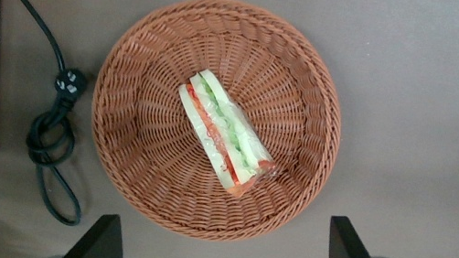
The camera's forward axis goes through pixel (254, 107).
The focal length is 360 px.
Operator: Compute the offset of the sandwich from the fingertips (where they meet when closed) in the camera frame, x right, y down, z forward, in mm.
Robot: [-4, -2, 194]
